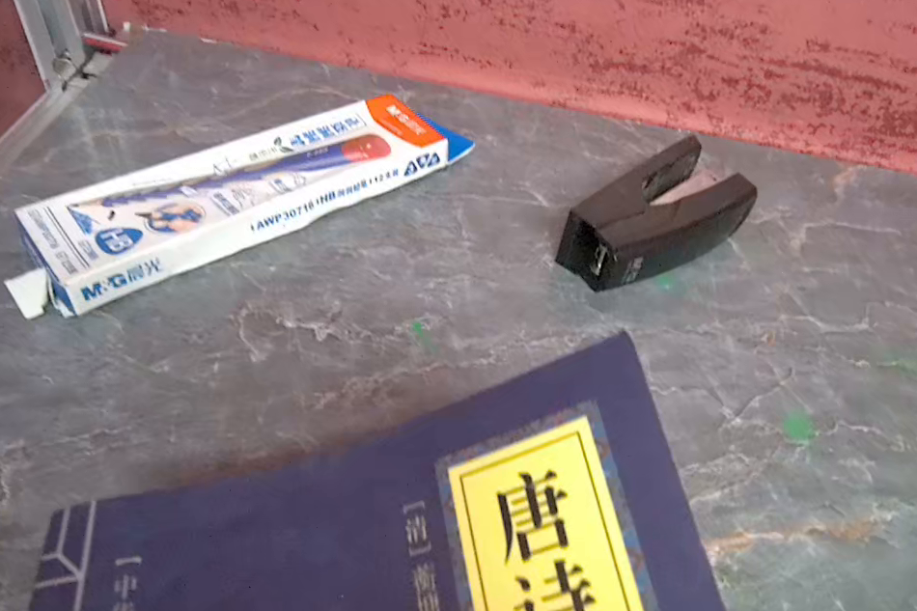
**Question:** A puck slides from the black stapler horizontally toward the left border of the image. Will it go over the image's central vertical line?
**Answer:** yes

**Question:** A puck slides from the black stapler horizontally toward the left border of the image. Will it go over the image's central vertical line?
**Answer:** yes

